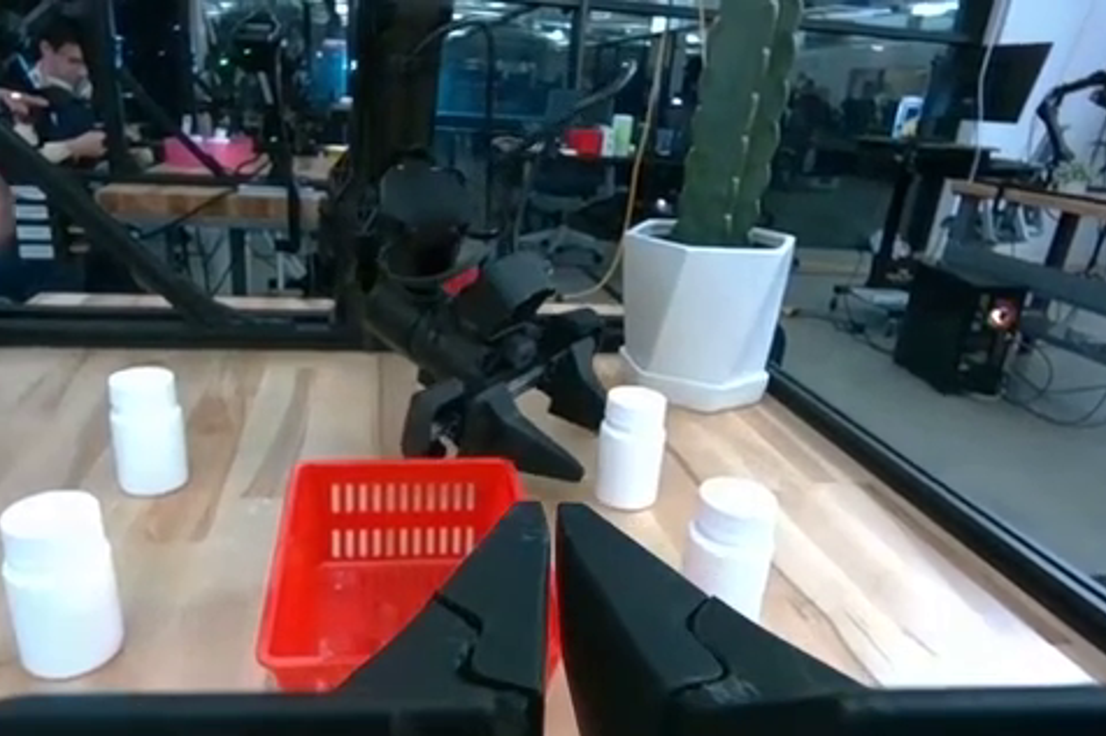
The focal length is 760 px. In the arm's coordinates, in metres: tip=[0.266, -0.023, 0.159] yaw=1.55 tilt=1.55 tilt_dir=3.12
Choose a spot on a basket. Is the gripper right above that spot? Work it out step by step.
Basket: at (389, 521)
Going straight down, the gripper lands: below the picture
Gap right in the picture ≈ -0.062 m
Gap up in the picture ≈ 0.256 m
Picture right, in the arm's axes = (cos(yaw), sin(yaw)) = (cos(1.55), sin(1.55)) = (0.021, 1.000)
Picture up, in the arm's axes = (-sin(yaw), cos(yaw)) = (-1.000, 0.021)
Move = gap right · picture right + gap up · picture up = -0.062 · (0.021, 1.000) + 0.256 · (-1.000, 0.021) = (-0.257, -0.057) m
New position = tip + move = (0.266, -0.023) + (-0.257, -0.057) = (0.009, -0.080) m
Distance to move = √((-0.257)² + (-0.057)²) = 0.263 m
Lined up (within 0.02 m)? 0.263 ≥ 0.02, so no
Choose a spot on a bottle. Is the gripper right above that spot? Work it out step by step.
Bottle: at (630, 437)
Going straight down, the gripper lands: below the picture
Gap right in the picture ≈ 0.074 m
Gap up in the picture ≈ 0.327 m
Picture right, in the arm's axes = (cos(yaw), sin(yaw)) = (cos(1.55), sin(1.55)) = (0.021, 1.000)
Picture up, in the arm's axes = (-sin(yaw), cos(yaw)) = (-1.000, 0.021)
Move = gap right · picture right + gap up · picture up = 0.074 · (0.021, 1.000) + 0.327 · (-1.000, 0.021) = (-0.325, 0.081) m
New position = tip + move = (0.266, -0.023) + (-0.325, 0.081) = (-0.059, 0.058) m
Distance to move = √((-0.325)² + 0.081²) = 0.335 m
Lined up (within 0.02 m)? 0.335 ≥ 0.02, so no
